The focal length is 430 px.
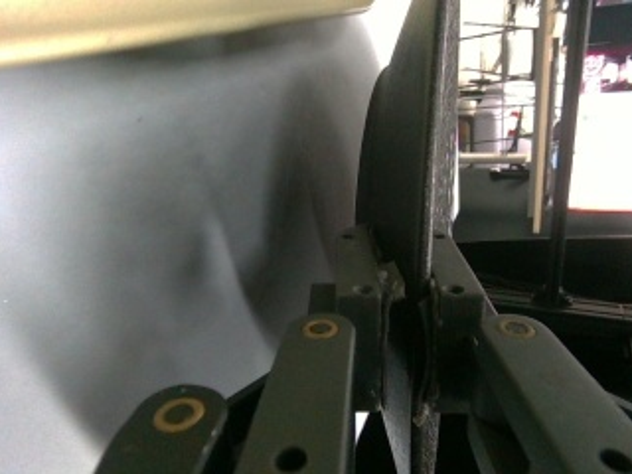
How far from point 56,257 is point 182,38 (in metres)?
0.06

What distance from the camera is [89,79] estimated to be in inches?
3.67

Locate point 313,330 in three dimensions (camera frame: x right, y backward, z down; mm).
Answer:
(0, -73, 16)

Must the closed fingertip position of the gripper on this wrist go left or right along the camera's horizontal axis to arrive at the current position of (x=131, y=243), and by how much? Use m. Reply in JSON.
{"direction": "left", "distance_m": 0.062}

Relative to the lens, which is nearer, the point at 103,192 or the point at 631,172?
the point at 103,192

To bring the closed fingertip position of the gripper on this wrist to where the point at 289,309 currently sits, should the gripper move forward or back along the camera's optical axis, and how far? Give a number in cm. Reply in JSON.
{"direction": "forward", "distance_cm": 6.0}

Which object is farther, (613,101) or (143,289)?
(613,101)

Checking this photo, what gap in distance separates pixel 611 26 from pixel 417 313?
2.44m

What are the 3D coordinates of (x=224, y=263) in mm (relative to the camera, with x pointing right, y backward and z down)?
(-28, -136, 8)

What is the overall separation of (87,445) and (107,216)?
0.168 ft

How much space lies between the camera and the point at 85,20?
0.274 feet

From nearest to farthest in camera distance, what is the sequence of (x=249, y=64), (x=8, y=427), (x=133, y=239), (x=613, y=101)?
(x=8, y=427) < (x=133, y=239) < (x=249, y=64) < (x=613, y=101)

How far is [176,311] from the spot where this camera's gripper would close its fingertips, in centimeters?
5.9

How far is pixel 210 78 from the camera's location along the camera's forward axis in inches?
4.84

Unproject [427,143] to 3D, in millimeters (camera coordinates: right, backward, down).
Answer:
(22, -82, -18)

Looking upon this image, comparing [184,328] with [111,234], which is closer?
[111,234]

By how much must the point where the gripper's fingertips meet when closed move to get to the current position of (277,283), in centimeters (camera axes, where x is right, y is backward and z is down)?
(-3.3, -5.3, 1.1)

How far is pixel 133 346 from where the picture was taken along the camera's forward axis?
0.11 metres

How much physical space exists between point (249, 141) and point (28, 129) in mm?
66

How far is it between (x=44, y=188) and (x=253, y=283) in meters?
0.07

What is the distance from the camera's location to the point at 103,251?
10.0 cm

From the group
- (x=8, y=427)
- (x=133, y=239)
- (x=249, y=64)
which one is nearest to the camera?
(x=8, y=427)

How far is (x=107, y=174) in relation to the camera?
9.9 cm

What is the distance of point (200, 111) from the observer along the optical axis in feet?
0.40

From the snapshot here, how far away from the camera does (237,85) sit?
0.13 metres

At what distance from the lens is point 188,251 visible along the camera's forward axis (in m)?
0.12
